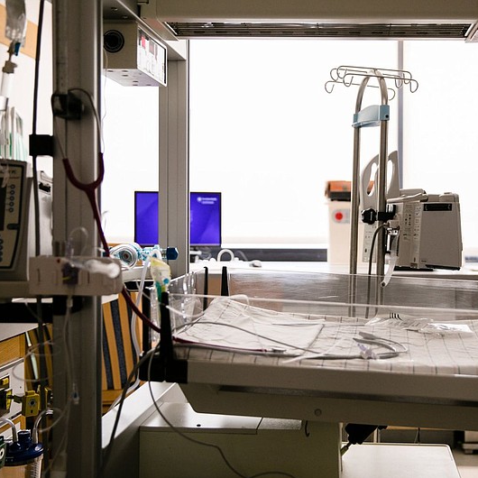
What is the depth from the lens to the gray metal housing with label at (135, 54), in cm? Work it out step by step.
Edges: (134, 22), (134, 86)
Real size across the view: about 16.4 cm
Size in the image = 86 - 22 = 64 px
Focal length: about 620 px
Distance from the camera = focal length * real size / size in the image = 620 * 16.4 / 64 = 158.9 cm
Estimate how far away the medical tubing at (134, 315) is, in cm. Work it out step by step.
Edges: (150, 255), (111, 408)
Real size across the view: about 34.0 cm
Size in the image = sqrt((150 - 111)^2 + (408 - 255)^2) = 158 px
Distance from the camera = focal length * real size / size in the image = 620 * 34.0 / 158 = 133.4 cm
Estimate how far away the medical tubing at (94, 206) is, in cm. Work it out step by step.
Edges: (98, 153), (156, 331)
Real size across the view: about 36.3 cm
Size in the image = sqrt((156 - 98)^2 + (331 - 153)^2) = 187 px
Distance from the camera = focal length * real size / size in the image = 620 * 36.3 / 187 = 120.4 cm
